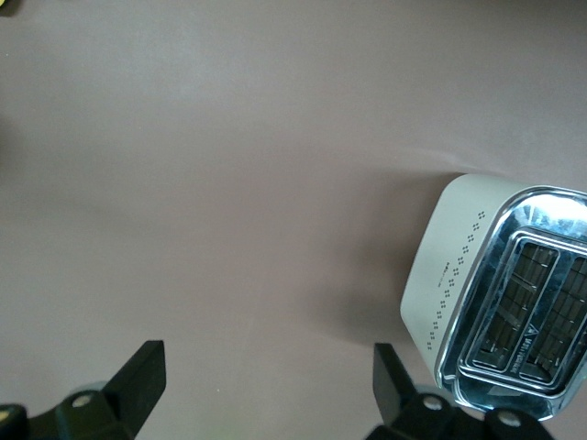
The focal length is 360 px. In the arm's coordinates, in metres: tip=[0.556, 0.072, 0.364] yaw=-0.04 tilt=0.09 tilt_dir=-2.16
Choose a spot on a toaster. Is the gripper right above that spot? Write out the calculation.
Toaster: pixel (493, 307)
Where the gripper would land: (297, 214)
Error right in the picture ≈ 0.205 m
Error up in the picture ≈ -0.067 m
Picture right, in the arm's axes = (cos(yaw), sin(yaw)) = (cos(-0.04), sin(-0.04)) = (0.999, -0.040)
Picture up, in the arm's axes = (-sin(yaw), cos(yaw)) = (0.040, 0.999)
Move = error right × picture right + error up × picture up = 0.205 × (0.999, -0.040) + (-0.067) × (0.040, 0.999) = (0.202, -0.075) m
Goal = tip + move = (0.556, 0.072) + (0.202, -0.075) = (0.758, -0.003) m
Distance to move = √(0.202² + (-0.075)²) = 0.215 m
Lined up (within 0.02 m)? 0.215 ≥ 0.02, so no
